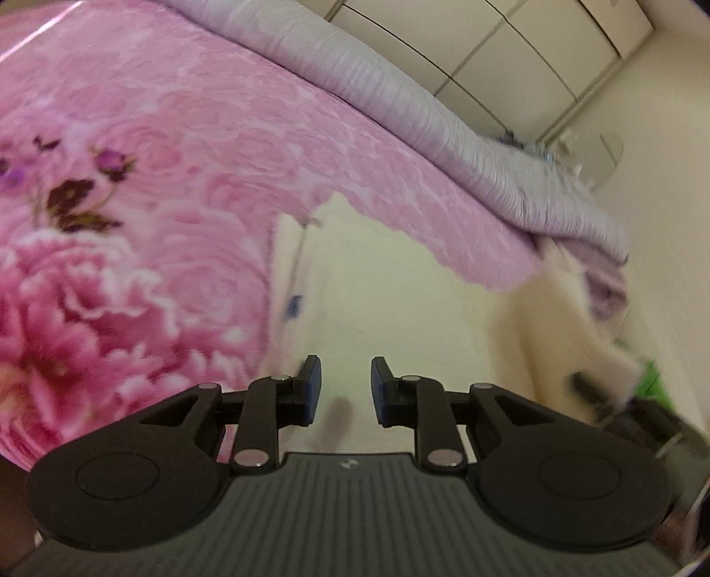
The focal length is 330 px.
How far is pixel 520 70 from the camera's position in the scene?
1653mm

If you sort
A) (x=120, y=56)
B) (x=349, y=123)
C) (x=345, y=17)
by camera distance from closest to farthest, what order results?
(x=120, y=56), (x=349, y=123), (x=345, y=17)

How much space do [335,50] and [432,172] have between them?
386 mm

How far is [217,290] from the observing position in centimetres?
21.1

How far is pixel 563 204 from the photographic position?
0.90m

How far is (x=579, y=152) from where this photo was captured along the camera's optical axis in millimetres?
1653

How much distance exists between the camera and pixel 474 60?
1660 mm

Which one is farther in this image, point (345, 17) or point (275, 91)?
point (345, 17)

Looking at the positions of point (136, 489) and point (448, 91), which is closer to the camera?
point (136, 489)

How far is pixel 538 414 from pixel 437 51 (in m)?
2.24

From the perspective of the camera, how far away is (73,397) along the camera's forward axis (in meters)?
0.12

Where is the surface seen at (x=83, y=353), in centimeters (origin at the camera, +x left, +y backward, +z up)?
(13.5, -12.9, -3.4)

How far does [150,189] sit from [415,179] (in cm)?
54.2

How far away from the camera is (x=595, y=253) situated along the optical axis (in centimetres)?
92.1

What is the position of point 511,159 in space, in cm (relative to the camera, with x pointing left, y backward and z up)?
(-64.6, -112.1, 50.0)

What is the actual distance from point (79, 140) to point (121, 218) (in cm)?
10.9

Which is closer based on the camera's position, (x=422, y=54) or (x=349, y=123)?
(x=349, y=123)

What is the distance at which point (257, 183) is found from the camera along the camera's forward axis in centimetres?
31.8

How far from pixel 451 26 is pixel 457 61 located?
0.25 metres

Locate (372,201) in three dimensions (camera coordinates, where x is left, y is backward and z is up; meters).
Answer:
(-0.037, -0.470, 0.124)

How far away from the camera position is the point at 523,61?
1.60m

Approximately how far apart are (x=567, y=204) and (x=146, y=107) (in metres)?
1.14

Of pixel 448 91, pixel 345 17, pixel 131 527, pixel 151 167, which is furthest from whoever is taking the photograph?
pixel 448 91
